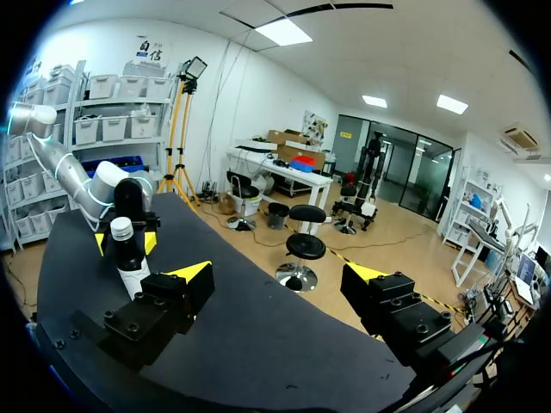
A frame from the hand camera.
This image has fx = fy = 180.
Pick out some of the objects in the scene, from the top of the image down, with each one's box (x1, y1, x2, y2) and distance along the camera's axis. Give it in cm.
- white storage bin: [146, 77, 170, 99], 117.9 cm
- yellow tripod: [158, 79, 201, 213], 143.0 cm
- white storage bin: [131, 115, 157, 139], 122.9 cm
- cardboard box: [268, 130, 307, 145], 291.2 cm
- white table: [226, 148, 332, 235], 211.2 cm
- white storage bin: [228, 192, 260, 217], 226.9 cm
- black trash can: [268, 202, 289, 230], 213.7 cm

